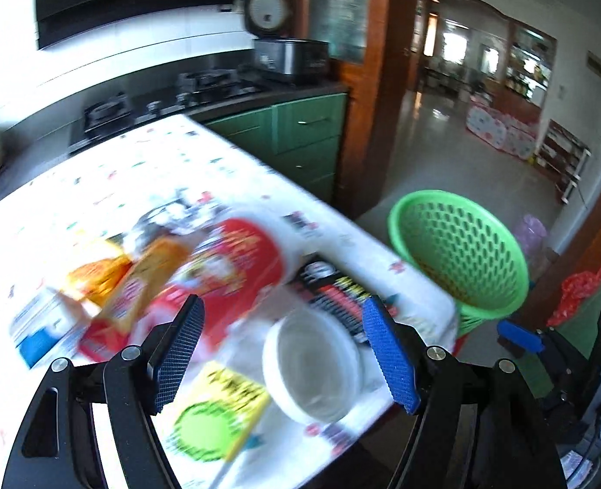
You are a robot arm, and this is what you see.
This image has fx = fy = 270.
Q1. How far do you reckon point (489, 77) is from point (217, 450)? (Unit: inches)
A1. Straight-line distance, point (489, 77) to point (217, 450): 234.7 inches.

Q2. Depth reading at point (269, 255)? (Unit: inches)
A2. The z-distance from the camera to point (269, 255) is 8.5 inches.

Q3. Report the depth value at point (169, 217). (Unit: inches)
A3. The estimated depth of point (169, 217) from the camera is 9.2 inches.

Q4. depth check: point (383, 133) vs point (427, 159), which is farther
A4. Checking point (383, 133) against point (427, 159), the farther from the camera turns out to be point (427, 159).

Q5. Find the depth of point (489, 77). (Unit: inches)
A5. Point (489, 77) appears at a camera distance of 135.0 inches.

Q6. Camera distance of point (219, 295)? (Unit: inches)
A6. Point (219, 295) is at a depth of 6.8 inches.

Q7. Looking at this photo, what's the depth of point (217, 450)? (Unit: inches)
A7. The camera is separated from point (217, 450) by 5.2 inches.

